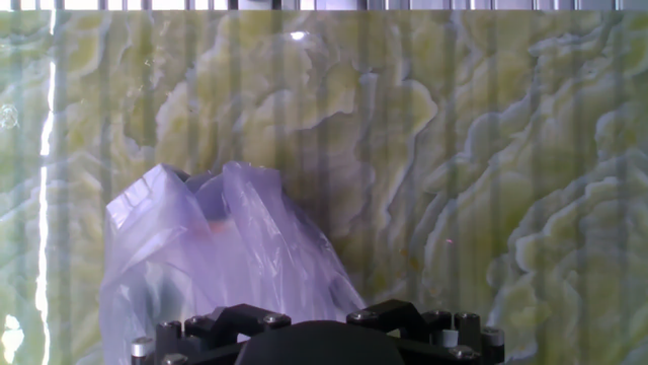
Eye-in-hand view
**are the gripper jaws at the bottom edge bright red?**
No, they're black.

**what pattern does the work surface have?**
It has a glossy, marble-like pattern of yellow-green patches with wavy pale edges.

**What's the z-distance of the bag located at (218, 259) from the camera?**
32.0 centimetres

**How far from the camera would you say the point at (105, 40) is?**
42.4 centimetres

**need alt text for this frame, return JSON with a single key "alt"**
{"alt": "Wrist camera view of a crumpled translucent plastic bag on a glossy marbled surface, with a black gripper at the bottom edge"}

